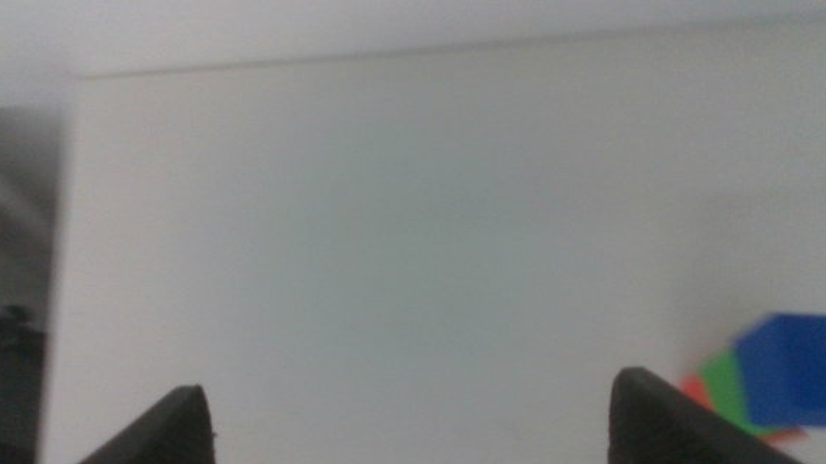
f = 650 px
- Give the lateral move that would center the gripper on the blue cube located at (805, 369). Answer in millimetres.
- 198 millimetres to the right, more or less.
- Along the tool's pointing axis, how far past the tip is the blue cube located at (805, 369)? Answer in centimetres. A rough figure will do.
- 18 centimetres.
